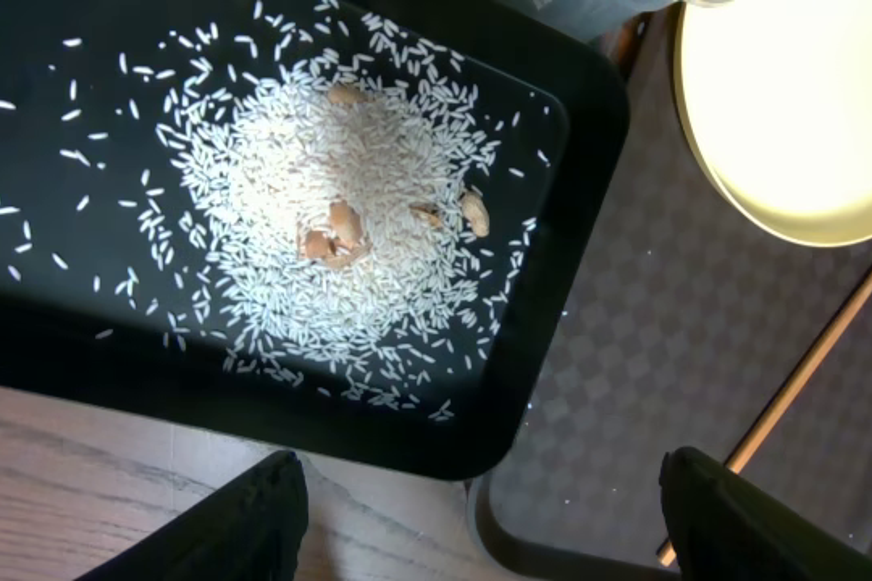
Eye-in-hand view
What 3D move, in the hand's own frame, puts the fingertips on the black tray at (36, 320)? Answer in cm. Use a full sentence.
Using the gripper's own axes, the move from the fingertips to the black tray at (36, 320) is 18.1 cm to the left, 3.2 cm down and 11.4 cm forward.
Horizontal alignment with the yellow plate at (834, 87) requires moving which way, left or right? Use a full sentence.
Aligning the TCP with the yellow plate at (834, 87) requires a shift to the right.
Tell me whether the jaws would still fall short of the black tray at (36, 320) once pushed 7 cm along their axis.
yes
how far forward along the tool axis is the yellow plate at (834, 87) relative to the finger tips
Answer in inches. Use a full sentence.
In the gripper's forward direction, the gap from the tips to the yellow plate at (834, 87) measures 8.9 in.
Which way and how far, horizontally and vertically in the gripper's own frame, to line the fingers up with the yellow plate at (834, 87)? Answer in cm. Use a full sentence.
Aligning the claw with the yellow plate at (834, 87) in the gripper's own frame takes 18.8 cm to the right and 4.8 cm up.
